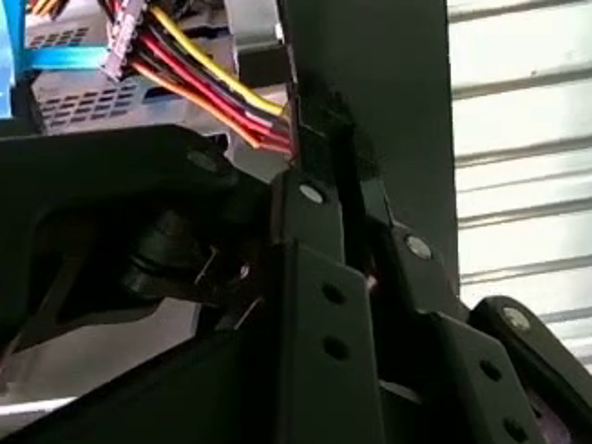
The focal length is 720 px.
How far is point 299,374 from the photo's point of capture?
0.078 m

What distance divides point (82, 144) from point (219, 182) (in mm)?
23

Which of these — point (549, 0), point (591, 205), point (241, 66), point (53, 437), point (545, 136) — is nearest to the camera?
point (53, 437)

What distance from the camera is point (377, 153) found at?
181 mm

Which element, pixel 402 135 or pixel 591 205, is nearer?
pixel 402 135

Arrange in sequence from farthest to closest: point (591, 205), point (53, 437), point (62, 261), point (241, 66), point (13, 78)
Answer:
point (591, 205) > point (241, 66) > point (13, 78) > point (62, 261) > point (53, 437)

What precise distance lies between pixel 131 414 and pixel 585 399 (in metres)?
0.069

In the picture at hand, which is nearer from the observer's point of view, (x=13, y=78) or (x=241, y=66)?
(x=13, y=78)

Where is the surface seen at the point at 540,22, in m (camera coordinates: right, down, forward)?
(0.118, -0.096, 0.347)

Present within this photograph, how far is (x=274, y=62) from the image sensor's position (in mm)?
170

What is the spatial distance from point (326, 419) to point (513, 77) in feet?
1.051

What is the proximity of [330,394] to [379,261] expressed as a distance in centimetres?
4.7

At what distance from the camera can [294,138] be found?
0.143 meters

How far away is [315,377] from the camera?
0.079 metres

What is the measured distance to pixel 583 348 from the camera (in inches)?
18.13

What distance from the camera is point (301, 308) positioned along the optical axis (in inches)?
3.48

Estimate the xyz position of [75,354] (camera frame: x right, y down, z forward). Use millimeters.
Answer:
(-81, 48, 260)

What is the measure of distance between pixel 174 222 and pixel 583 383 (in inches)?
2.66

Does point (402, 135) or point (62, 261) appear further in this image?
point (402, 135)

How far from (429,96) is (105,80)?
0.414 ft

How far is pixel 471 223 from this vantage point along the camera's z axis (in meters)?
0.410

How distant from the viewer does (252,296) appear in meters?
0.102

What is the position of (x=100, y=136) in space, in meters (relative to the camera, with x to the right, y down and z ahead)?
(-0.029, -0.013, 0.105)
